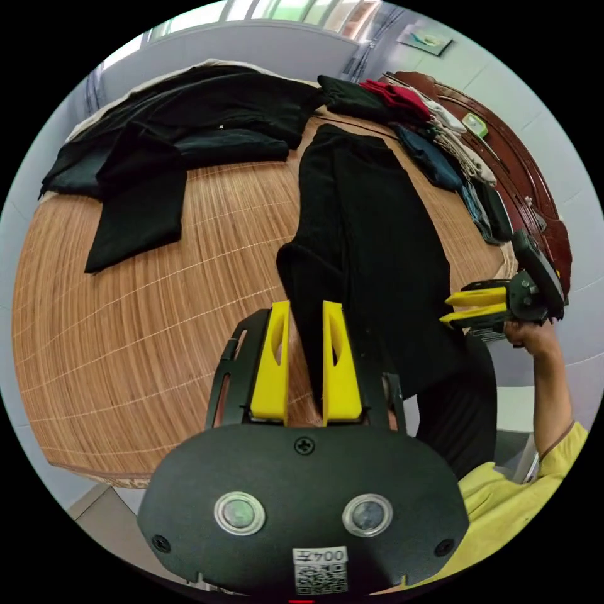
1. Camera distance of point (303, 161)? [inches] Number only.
13.9
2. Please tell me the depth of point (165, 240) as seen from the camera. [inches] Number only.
9.5
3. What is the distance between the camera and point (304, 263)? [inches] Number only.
10.1
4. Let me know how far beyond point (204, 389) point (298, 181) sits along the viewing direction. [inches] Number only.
5.3
